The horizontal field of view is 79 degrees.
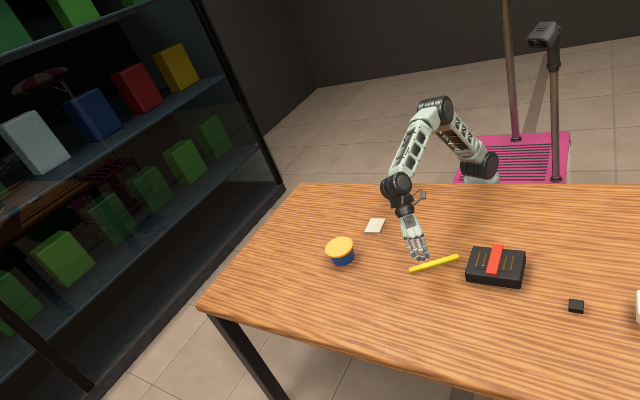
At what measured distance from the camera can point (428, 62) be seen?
5.459 m

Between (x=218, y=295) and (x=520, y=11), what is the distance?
15.806ft

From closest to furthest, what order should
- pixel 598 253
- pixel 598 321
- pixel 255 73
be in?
pixel 598 321 < pixel 598 253 < pixel 255 73

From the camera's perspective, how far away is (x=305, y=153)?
4612 mm

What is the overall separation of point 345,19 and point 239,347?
5137 millimetres

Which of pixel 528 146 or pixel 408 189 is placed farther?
pixel 528 146

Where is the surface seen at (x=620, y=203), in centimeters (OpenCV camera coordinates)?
(101.3, 1.2, 131.6)

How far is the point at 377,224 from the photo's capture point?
164.3cm

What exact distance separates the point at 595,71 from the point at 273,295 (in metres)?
4.109

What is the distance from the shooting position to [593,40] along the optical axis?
14.500 ft

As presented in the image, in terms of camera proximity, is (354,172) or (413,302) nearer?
(413,302)

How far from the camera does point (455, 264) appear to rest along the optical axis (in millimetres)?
1340

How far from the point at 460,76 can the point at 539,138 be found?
3071 millimetres

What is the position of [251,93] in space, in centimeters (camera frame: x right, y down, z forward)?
(-93.9, -145.9, 535.1)

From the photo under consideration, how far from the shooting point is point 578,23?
4.390 meters

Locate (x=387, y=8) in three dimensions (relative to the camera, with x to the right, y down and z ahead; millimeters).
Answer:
(912, -2587, 5275)

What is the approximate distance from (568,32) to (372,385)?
4.596m

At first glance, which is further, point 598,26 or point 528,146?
point 598,26

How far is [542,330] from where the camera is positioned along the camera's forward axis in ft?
3.450

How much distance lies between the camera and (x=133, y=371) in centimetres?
264.4

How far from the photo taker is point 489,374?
1.004 m

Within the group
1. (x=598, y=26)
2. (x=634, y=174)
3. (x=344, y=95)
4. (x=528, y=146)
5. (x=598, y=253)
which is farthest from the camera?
(x=344, y=95)

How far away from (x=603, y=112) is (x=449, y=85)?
6.133 ft
